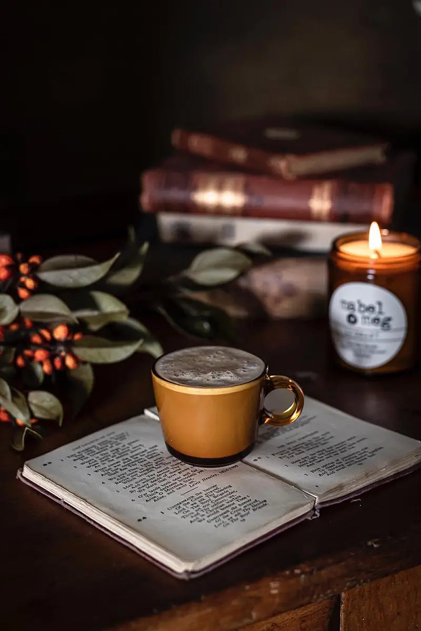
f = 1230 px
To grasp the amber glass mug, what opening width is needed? 0.100 m
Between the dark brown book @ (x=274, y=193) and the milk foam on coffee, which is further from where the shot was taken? the dark brown book
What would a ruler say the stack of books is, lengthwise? 0.255 m
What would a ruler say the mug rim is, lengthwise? 0.074 m
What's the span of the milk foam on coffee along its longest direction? 0.076 m
